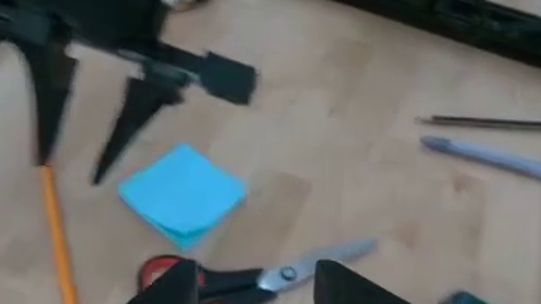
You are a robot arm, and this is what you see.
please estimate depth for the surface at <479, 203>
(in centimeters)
Around 42.9 cm.
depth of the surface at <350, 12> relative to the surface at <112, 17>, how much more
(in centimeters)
Approximately 35.1 cm.
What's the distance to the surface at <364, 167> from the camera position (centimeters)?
Maybe 43.7 cm.
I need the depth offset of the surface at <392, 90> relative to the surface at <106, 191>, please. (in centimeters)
By about 14.1 cm.
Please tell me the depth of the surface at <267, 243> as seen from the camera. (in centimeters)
Somewhere near 36.7 cm.
